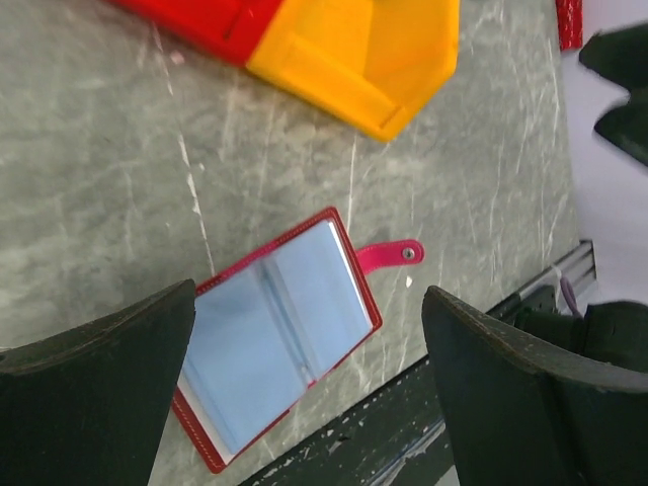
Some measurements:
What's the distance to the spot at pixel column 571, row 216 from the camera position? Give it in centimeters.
Roughly 60.0 centimeters.
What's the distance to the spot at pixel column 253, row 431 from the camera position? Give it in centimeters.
Roughly 24.3 centimeters.
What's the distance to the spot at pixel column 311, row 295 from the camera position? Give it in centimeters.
Roughly 27.1 centimeters.
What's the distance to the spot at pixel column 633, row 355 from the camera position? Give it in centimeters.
Roughly 35.4 centimeters.
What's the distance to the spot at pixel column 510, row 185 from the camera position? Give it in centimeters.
Roughly 47.4 centimeters.
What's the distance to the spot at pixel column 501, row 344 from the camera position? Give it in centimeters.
Roughly 8.9 centimeters.
